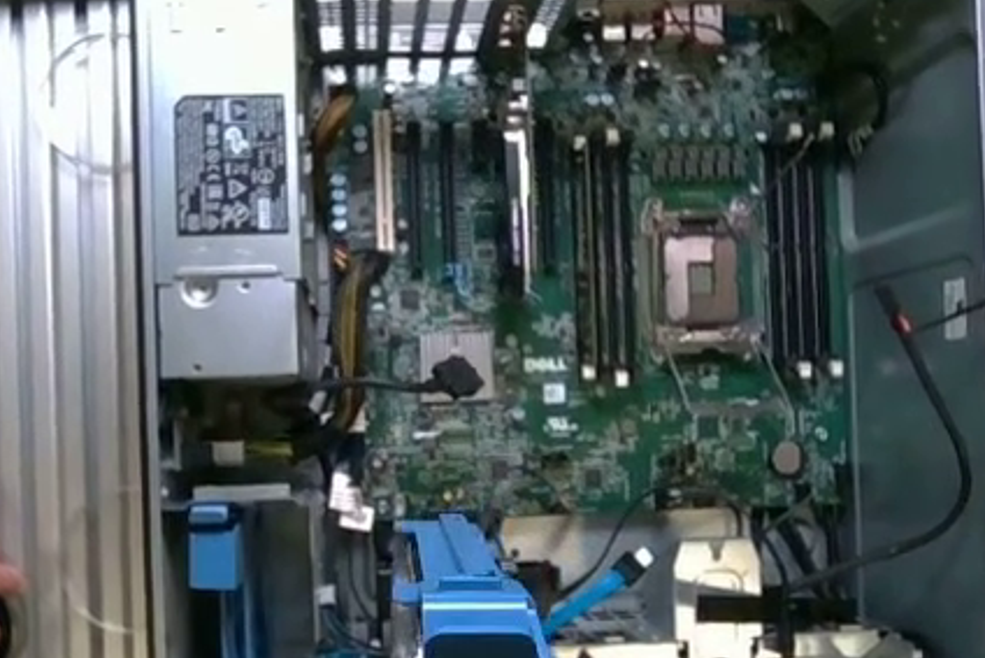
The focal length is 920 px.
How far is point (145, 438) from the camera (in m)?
0.411
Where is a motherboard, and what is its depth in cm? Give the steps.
Pixel: (605, 229)
Edges: (569, 49), (603, 513)
Apparent size = sqrt((603 - 569)^2 + (513 - 49)^2) = 465 px
True size ≈ 29.2 cm
Distance = focal length * true size / apparent size = 920 * 29.2 / 465 = 57.8 cm
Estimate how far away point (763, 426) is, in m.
0.577
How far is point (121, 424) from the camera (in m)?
0.585
